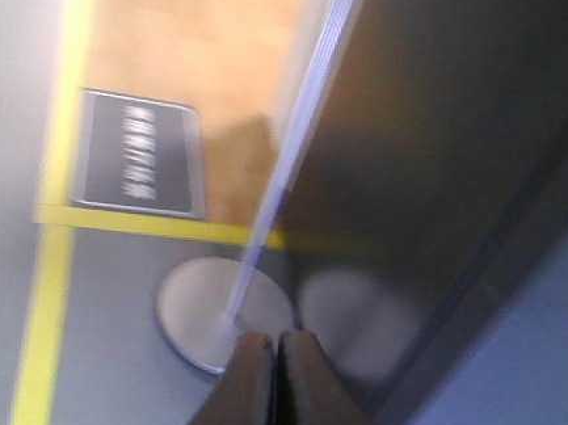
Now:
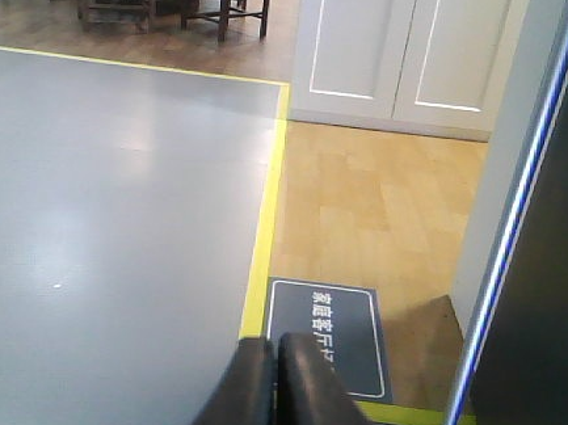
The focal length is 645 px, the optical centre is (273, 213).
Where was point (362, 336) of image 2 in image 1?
[179, 154]
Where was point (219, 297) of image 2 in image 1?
[23, 108]
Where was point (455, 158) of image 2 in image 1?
out of view
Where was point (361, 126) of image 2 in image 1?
out of view
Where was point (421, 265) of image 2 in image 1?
[242, 81]
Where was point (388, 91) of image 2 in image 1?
out of view
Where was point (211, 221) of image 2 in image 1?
[11, 17]
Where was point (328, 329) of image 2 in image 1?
[144, 147]
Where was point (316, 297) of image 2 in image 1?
[133, 111]
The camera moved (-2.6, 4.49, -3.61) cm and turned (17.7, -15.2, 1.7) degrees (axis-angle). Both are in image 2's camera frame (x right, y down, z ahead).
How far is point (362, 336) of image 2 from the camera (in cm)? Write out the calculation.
Match in image 1: (179, 154)
Lens distortion: small
With the camera's turn undone = (179, 154) rotated by (-17.7, 15.2, -1.7) degrees = (354, 357)
Parallax in y = 357 - 336 = 21 px
Pixels from centre = 357 - 213 = 144 px
Depth = (focal length * move down - pixels from centre * move ahead) / parallax = (645 * 4.49 - 144 * (-3.61)) / 21 = (2896.05 - (-519.84)) / 21 = 3415.89 / 21 = 162.7 cm
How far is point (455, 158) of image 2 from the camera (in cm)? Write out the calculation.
Match in image 1: out of view, so can't triangulate
Estimated depth ~ 275.7 cm
